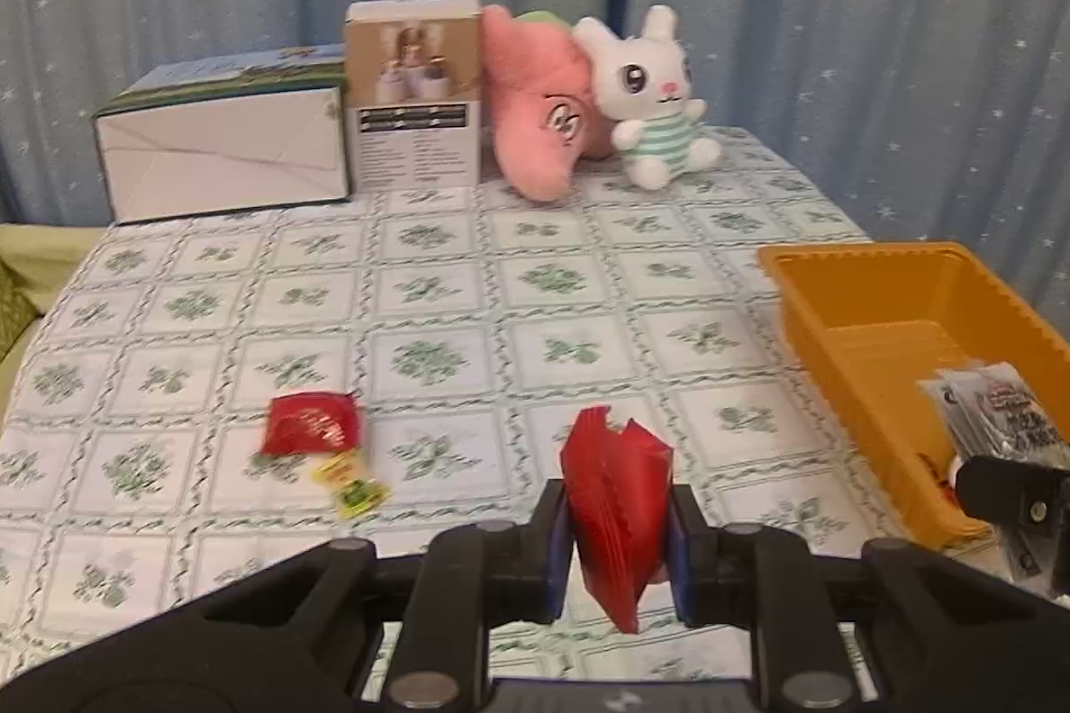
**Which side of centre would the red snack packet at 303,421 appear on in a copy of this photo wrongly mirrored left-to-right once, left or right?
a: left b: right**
b: right

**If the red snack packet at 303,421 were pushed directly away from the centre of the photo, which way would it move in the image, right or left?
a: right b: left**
b: left

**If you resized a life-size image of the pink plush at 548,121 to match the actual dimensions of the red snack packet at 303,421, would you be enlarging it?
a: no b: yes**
a: no

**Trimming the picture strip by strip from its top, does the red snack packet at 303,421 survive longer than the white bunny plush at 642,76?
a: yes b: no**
a: yes

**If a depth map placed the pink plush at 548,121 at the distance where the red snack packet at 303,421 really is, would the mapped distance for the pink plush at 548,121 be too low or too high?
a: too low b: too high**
a: too low

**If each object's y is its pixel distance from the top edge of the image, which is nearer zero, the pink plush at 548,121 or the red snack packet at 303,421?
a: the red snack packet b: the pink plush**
b: the pink plush

